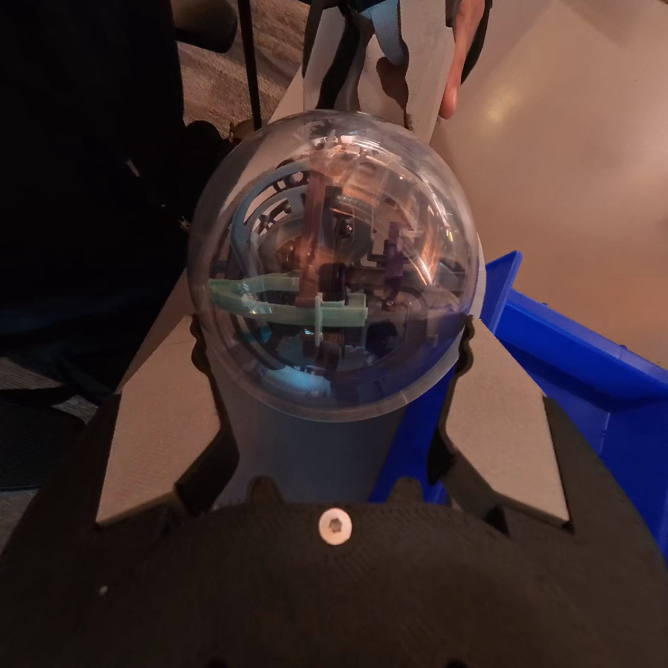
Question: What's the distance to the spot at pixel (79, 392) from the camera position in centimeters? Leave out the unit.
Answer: 37.6

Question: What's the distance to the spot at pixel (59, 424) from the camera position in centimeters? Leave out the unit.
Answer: 26.7

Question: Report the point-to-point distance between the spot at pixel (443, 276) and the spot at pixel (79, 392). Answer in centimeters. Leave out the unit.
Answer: 47.8

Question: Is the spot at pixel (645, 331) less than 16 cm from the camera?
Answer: no

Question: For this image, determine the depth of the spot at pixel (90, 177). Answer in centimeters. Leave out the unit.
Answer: 24.8

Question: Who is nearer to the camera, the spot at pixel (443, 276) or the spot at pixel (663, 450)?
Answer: spot at pixel (443, 276)

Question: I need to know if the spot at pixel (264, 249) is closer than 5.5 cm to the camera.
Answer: no

